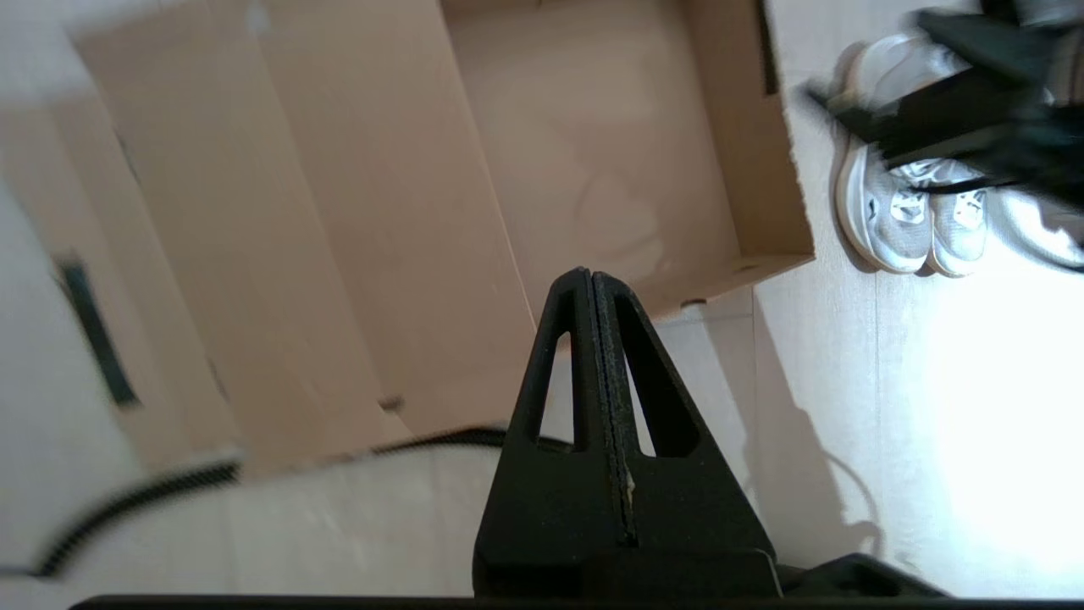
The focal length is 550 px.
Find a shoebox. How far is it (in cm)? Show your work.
Location: (348, 163)
Edges: (85, 267), (783, 119)
Apparent span = sqrt((783 - 85)^2 + (267 - 119)^2) = 714 px
Real span: about 67.8 cm
Depth = focal length * real span / apparent span = 550 * 67.8 / 714 = 52.2 cm
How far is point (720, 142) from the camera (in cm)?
63.4
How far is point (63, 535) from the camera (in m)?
0.51
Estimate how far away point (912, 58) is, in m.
0.69
